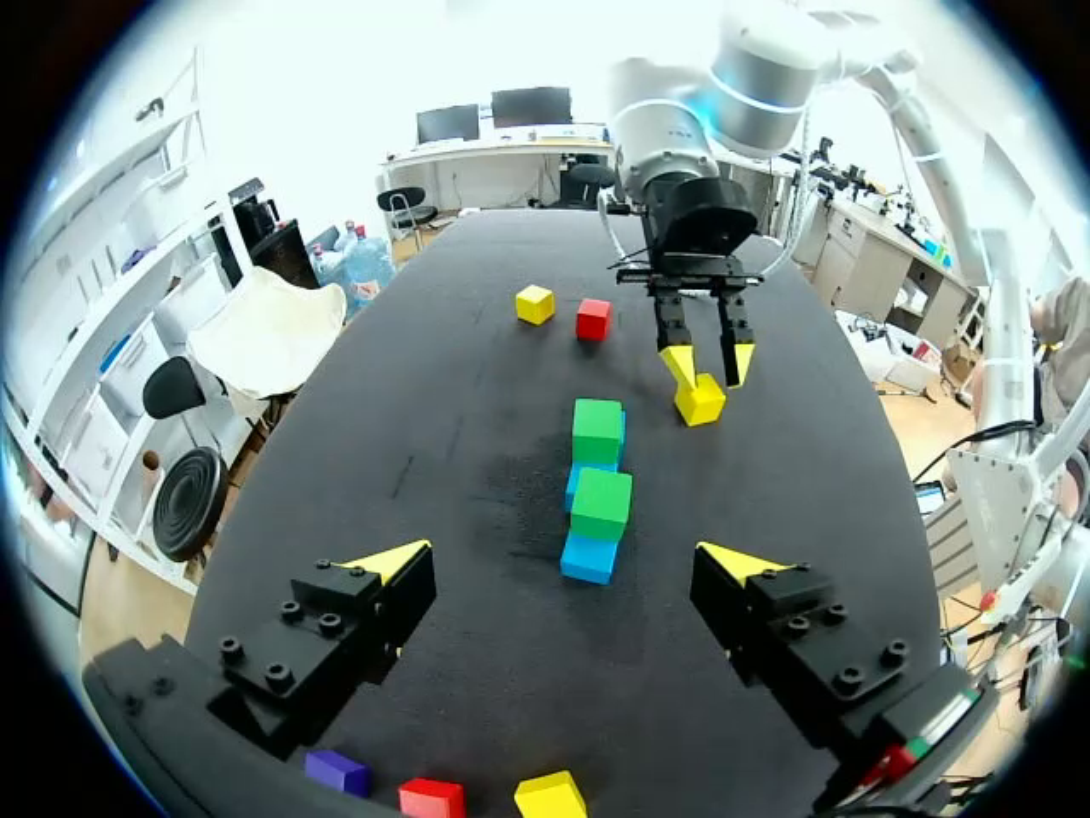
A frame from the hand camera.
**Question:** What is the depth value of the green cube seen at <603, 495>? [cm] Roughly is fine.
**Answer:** 19 centimeters from the camera.

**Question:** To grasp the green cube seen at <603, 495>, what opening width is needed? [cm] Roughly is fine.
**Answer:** Around 3 centimeters, I'd say.

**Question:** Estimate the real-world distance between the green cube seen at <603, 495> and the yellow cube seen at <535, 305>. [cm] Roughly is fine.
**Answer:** About 24 centimeters.

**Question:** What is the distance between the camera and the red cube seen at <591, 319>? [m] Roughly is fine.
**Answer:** 0.35 meters or so.

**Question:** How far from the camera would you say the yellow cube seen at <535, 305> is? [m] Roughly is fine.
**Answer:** Depth: 0.37 meters.

